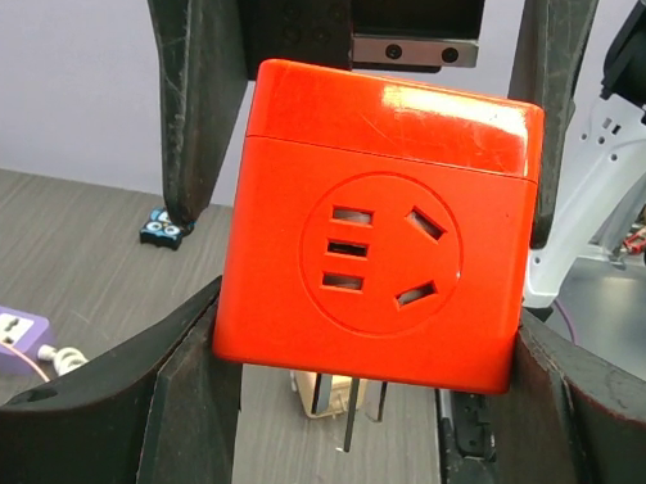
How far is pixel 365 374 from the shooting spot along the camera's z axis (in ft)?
0.350

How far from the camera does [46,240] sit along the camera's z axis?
2.325 ft

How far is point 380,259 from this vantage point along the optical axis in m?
0.106

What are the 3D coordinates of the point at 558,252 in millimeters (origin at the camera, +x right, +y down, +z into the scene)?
(211, 9, 477)

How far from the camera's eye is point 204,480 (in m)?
0.100

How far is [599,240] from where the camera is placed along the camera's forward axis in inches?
30.91

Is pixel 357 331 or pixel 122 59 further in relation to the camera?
pixel 122 59

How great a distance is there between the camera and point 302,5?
0.592 feet

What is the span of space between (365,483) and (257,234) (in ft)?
1.508

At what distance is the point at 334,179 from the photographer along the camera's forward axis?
0.106 meters

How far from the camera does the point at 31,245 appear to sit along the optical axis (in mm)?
700

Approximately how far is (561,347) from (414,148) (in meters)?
0.046

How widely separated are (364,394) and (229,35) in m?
0.462

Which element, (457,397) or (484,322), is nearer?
(484,322)

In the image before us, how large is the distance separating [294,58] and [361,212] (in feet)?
0.346

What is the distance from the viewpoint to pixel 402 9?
193 millimetres

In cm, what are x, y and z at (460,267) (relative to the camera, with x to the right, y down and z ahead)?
(2.7, 0.5, 10.6)

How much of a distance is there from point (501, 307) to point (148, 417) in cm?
6.6

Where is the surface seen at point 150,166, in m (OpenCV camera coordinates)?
(-0.249, -0.112, 0.845)

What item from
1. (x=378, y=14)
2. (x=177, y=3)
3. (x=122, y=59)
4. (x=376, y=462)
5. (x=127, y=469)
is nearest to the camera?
(x=127, y=469)

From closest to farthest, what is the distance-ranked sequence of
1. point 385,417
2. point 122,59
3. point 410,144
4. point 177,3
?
point 410,144
point 177,3
point 385,417
point 122,59

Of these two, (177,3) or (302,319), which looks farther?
(177,3)
